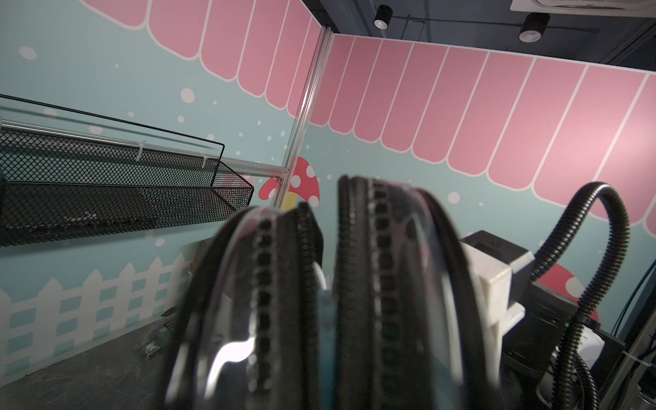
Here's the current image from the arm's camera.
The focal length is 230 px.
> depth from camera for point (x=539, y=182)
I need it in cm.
57.9 centimeters
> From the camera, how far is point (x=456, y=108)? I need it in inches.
25.9 inches
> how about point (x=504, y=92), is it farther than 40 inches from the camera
no
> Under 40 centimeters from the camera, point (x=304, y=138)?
no
